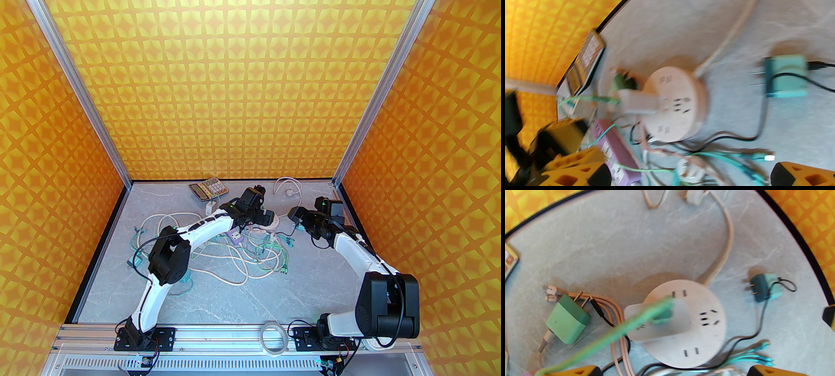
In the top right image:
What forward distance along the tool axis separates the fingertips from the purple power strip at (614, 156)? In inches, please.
5.8 inches ahead.
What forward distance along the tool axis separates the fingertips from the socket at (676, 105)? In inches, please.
5.3 inches ahead.
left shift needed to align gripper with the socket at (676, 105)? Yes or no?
Yes.
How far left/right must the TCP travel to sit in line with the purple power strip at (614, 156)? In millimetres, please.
It's 132 millimetres left.
